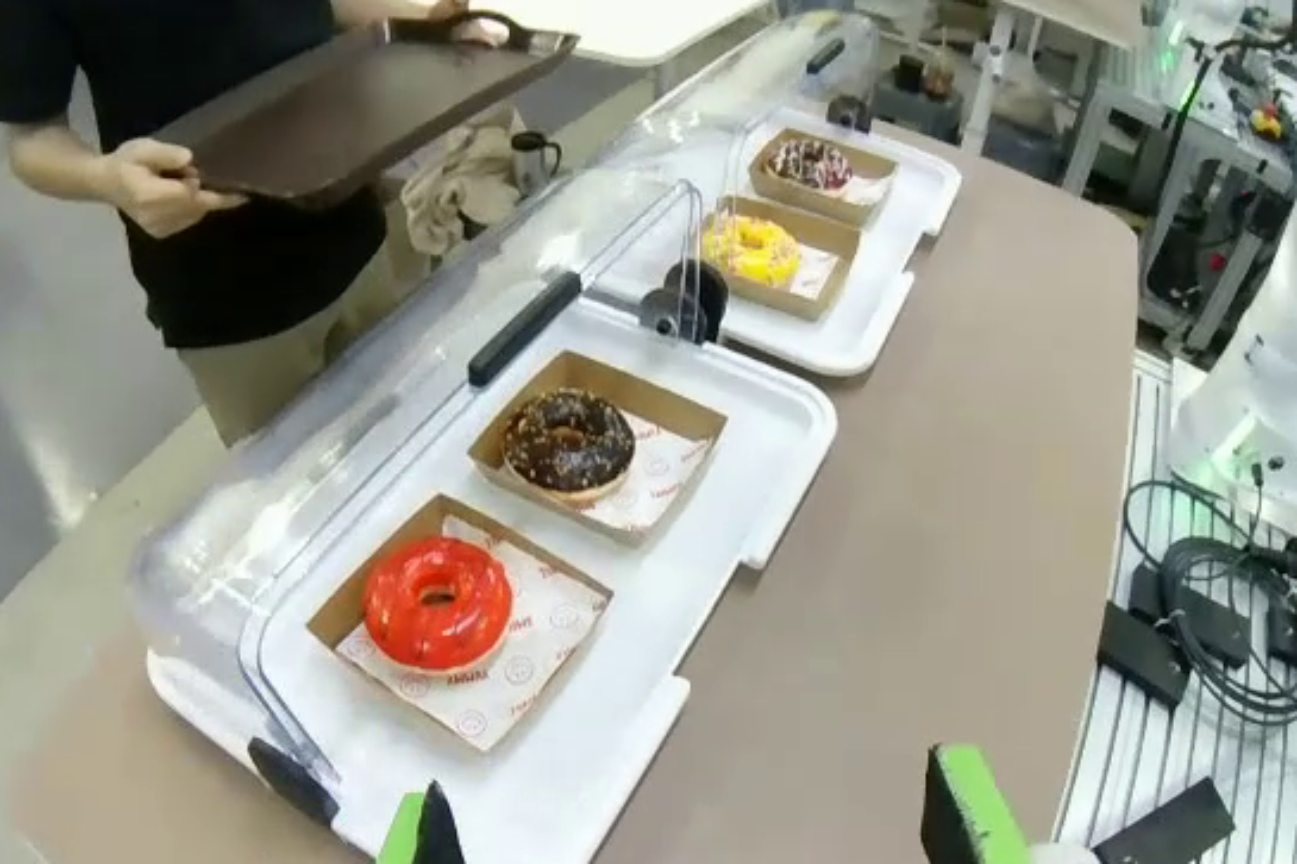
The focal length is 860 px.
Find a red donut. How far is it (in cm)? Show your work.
Pixel: (441, 605)
Opposite edges: (360, 604), (512, 604)
Size in the image = 512 - 360 = 152 px
Physical size: about 9.2 cm
Depth = focal length * physical size / size in the image = 860 * 9.2 / 152 = 52.1 cm
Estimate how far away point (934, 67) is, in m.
2.339
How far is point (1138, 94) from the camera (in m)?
1.691
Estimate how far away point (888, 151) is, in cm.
92.2
